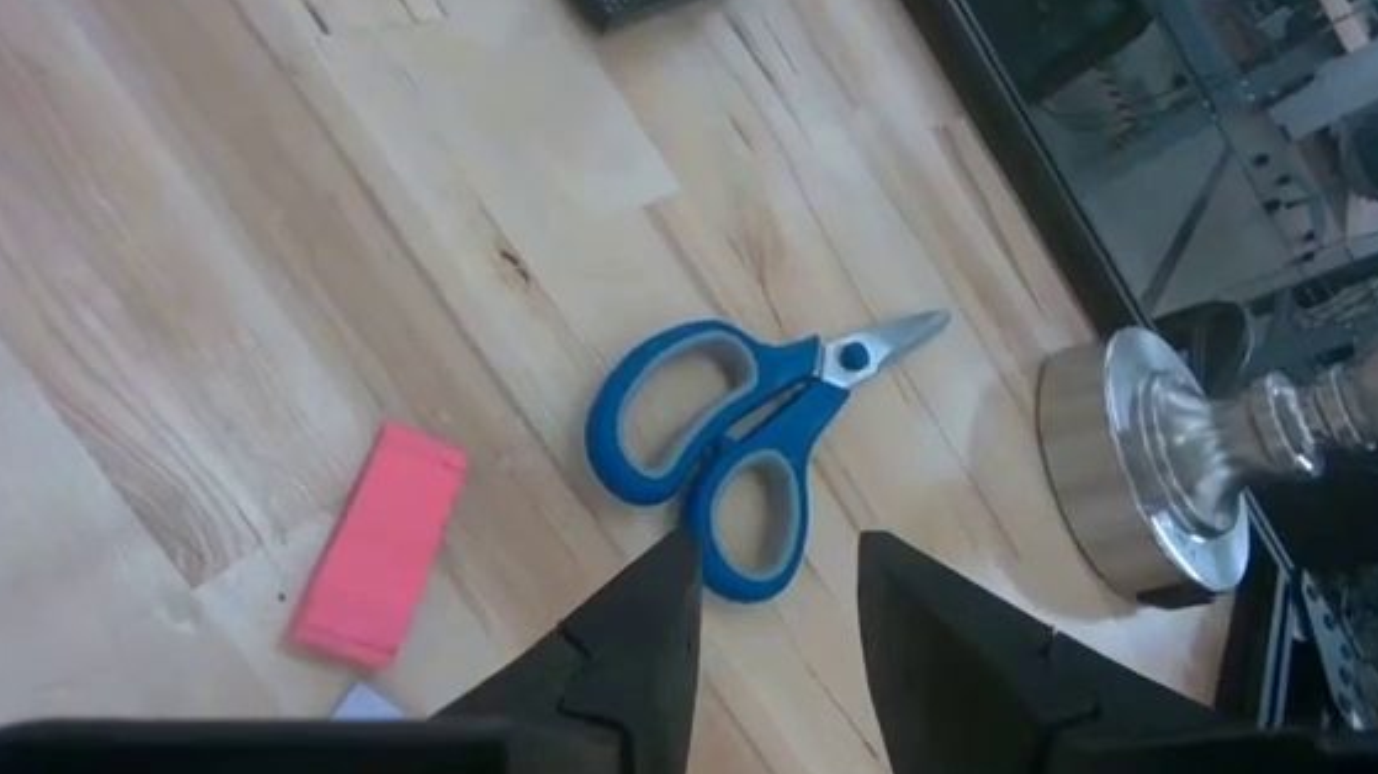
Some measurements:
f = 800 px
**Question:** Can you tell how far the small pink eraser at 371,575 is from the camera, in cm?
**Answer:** 15.6 centimetres

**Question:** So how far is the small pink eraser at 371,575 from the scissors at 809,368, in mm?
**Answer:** 146 millimetres

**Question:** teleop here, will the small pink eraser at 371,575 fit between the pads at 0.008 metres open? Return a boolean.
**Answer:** false

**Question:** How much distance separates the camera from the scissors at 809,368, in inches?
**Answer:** 10.0 inches

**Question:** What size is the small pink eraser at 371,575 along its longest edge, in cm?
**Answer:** 4.7 centimetres

